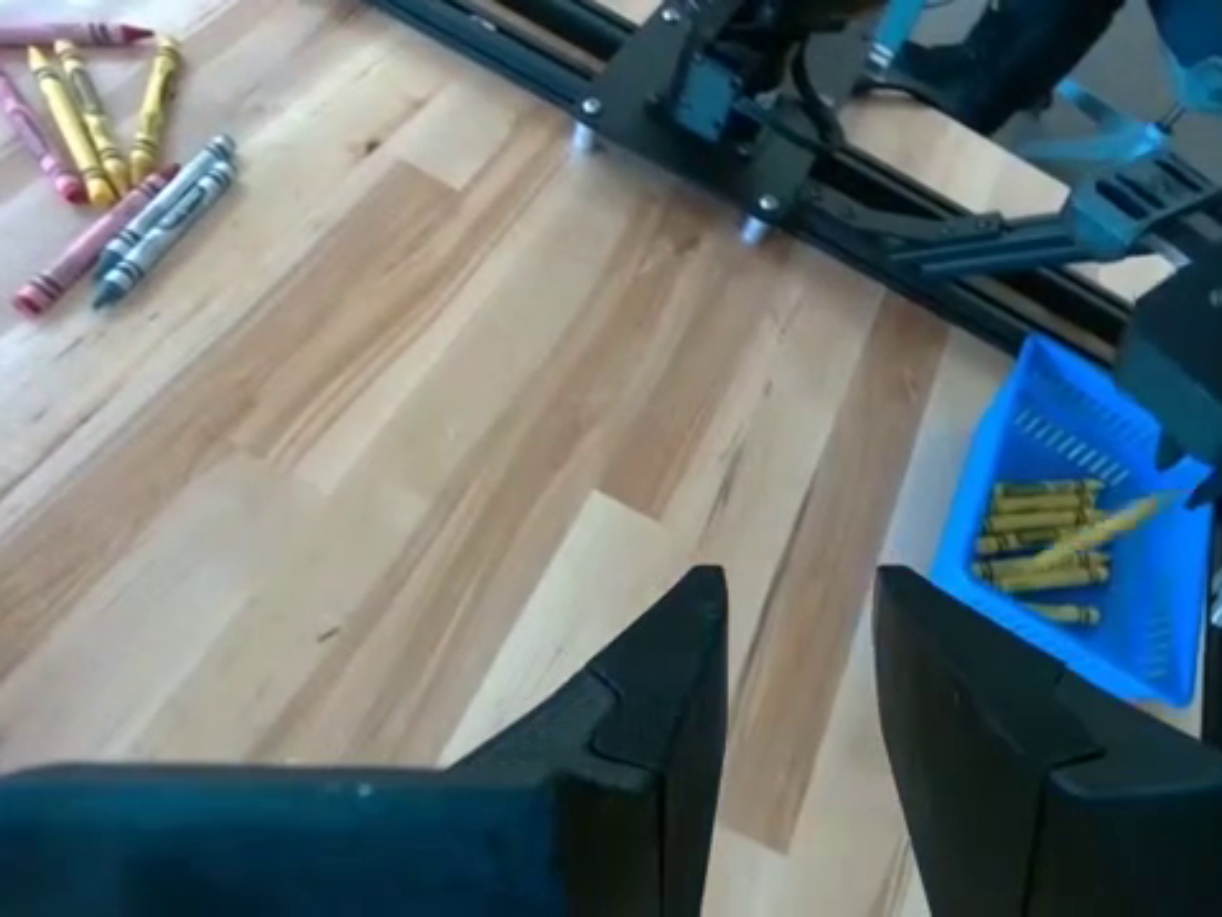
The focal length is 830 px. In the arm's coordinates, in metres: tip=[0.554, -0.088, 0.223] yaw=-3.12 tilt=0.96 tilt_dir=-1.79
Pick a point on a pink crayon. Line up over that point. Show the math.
Pink crayon: at (47, 289)
Where the gripper would land: (563, 847)
Gap right in the image ≈ -0.224 m
Gap up in the image ≈ 0.188 m
Image right, in the arm's axes = (cos(yaw), sin(yaw)) = (cos(-3.12), sin(-3.12)) = (-1.000, -0.022)
Image up, in the arm's axes = (-sin(yaw), cos(yaw)) = (0.022, -1.000)
Move = gap right × image right + gap up × image up = -0.224 × (-1.000, -0.022) + 0.188 × (0.022, -1.000) = (0.228, -0.183) m
New position = tip + move = (0.554, -0.088) + (0.228, -0.183) = (0.782, -0.271) m
Length of the move = √(0.228² + (-0.183)²) = 0.292 m
Lined up to begin with (within 0.02 m)? 0.292 ≥ 0.02, so no
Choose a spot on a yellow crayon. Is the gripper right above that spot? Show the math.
Yellow crayon: at (47, 75)
Where the gripper would land: (563, 847)
Gap right in the image ≈ -0.263 m
Gap up in the image ≈ 0.297 m
Image right, in the arm's axes = (cos(yaw), sin(yaw)) = (cos(-3.12), sin(-3.12)) = (-1.000, -0.022)
Image up, in the arm's axes = (-sin(yaw), cos(yaw)) = (0.022, -1.000)
Move = gap right × image right + gap up × image up = -0.263 × (-1.000, -0.022) + 0.297 × (0.022, -1.000) = (0.270, -0.291) m
New position = tip + move = (0.554, -0.088) + (0.270, -0.291) = (0.824, -0.379) m
Length of the move = √(0.270² + (-0.291)²) = 0.397 m
Lined up (within 0.02 m)? 0.397 ≥ 0.02, so no
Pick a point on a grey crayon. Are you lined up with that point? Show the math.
Grey crayon: at (126, 276)
Where the gripper would land: (563, 847)
Gap right in the image ≈ -0.202 m
Gap up in the image ≈ 0.201 m
Image right, in the arm's axes = (cos(yaw), sin(yaw)) = (cos(-3.12), sin(-3.12)) = (-1.000, -0.022)
Image up, in the arm's axes = (-sin(yaw), cos(yaw)) = (0.022, -1.000)
Move = gap right × image right + gap up × image up = -0.202 × (-1.000, -0.022) + 0.201 × (0.022, -1.000) = (0.206, -0.197) m
New position = tip + move = (0.554, -0.088) + (0.206, -0.197) = (0.760, -0.285) m
Length of the move = √(0.206² + (-0.197)²) = 0.285 m
Lined up (within 0.02 m)? 0.285 ≥ 0.02, so no
